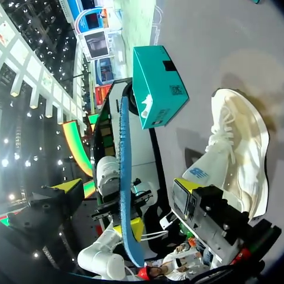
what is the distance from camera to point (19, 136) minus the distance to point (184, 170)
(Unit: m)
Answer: Around 2.76m deeper.
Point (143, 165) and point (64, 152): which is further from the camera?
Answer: point (64, 152)
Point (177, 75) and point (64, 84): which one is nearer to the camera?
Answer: Point (177, 75).
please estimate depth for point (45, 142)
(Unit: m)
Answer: Maybe 4.83m.
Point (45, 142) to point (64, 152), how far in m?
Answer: The distance is about 1.37m.
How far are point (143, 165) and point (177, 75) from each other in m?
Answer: 2.31m
